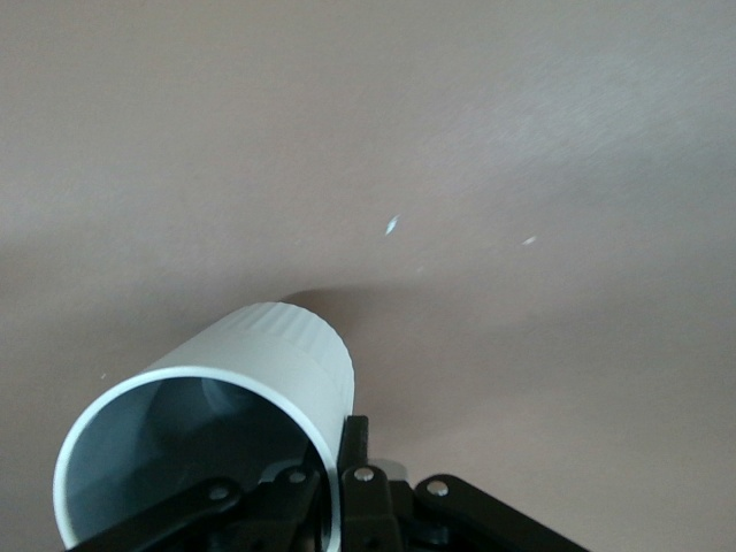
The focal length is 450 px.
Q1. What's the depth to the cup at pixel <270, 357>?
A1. About 14.0 cm

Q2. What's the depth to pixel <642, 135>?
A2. About 22.2 cm

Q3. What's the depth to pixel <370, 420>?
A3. About 24.5 cm

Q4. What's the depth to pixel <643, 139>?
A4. About 22.2 cm

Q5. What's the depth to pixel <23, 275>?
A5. About 23.9 cm

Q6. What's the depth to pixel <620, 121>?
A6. About 22.1 cm

